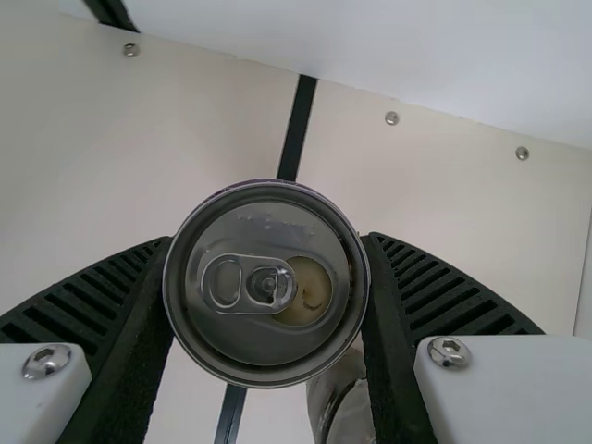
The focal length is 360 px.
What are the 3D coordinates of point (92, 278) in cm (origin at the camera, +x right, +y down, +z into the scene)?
(-5.1, 1.4, 9.0)

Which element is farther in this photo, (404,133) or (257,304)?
(404,133)

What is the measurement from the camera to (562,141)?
1.196 feet

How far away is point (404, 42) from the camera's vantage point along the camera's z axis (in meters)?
0.272

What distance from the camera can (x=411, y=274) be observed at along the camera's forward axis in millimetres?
95

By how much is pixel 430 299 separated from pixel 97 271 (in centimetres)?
8.4

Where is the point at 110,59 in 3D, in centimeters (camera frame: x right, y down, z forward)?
(-17.3, -15.0, 33.4)

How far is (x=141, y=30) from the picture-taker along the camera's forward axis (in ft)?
1.094

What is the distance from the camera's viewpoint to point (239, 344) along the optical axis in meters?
0.097

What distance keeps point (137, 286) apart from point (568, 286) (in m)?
0.414

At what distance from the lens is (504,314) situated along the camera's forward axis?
0.251ft

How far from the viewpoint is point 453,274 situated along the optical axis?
90 millimetres

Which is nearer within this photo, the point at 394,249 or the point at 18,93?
the point at 394,249

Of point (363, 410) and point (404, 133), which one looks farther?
point (404, 133)

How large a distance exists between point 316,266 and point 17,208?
1.095ft

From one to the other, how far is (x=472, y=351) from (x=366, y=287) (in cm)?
3.5

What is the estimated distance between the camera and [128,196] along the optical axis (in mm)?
326

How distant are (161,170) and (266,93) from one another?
4.80 inches

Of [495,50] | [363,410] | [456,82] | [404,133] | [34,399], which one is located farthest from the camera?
[404,133]

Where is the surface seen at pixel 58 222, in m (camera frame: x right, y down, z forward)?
(-0.211, 0.001, 0.319)

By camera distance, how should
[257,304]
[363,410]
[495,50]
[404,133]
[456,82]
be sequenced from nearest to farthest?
[257,304], [363,410], [495,50], [456,82], [404,133]

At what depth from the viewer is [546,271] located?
1.176 ft

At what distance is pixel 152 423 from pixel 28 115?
296 millimetres
